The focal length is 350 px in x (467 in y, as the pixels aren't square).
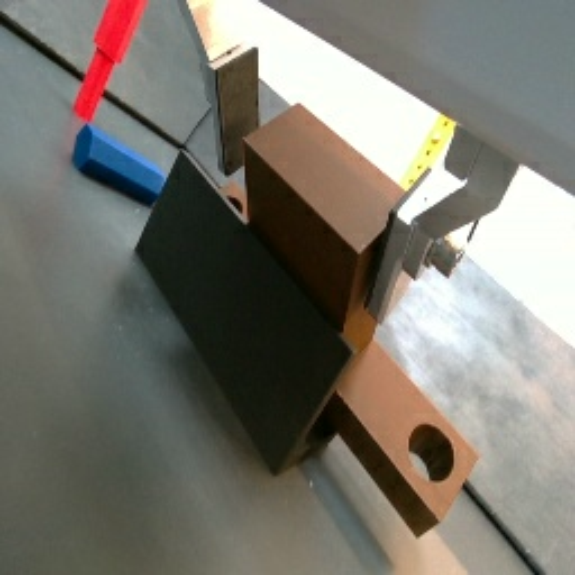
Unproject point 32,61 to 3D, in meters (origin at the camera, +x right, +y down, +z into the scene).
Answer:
(-0.222, -0.153, 0.312)

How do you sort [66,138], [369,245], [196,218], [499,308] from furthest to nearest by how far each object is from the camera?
[499,308] → [66,138] → [196,218] → [369,245]

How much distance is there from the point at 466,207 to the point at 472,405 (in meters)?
0.298

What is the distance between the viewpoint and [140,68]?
44.5cm

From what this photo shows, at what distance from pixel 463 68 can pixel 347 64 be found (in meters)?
0.681

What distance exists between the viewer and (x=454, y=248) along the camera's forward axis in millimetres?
103

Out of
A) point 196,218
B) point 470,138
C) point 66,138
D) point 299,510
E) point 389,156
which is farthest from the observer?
point 389,156

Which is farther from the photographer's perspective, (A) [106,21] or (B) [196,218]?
(A) [106,21]

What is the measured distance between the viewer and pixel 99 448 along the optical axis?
0.095 metres

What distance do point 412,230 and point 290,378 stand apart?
0.064 m

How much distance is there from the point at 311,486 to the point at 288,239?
8.0 centimetres

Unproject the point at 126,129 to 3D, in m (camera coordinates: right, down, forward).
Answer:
(-0.169, -0.132, 0.383)

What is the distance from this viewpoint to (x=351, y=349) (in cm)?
13.0

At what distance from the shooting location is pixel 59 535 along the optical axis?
0.242 ft

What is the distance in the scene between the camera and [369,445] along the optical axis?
0.159 m

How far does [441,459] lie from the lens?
161 mm

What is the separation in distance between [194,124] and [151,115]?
0.261 ft

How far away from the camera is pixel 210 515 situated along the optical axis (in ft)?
0.342

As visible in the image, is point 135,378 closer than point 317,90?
Yes

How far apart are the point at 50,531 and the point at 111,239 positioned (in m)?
0.130

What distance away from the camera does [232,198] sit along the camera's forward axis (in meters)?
0.226

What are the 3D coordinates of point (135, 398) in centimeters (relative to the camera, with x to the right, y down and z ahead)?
(-4.8, 2.7, 11.7)

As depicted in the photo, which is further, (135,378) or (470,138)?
(135,378)
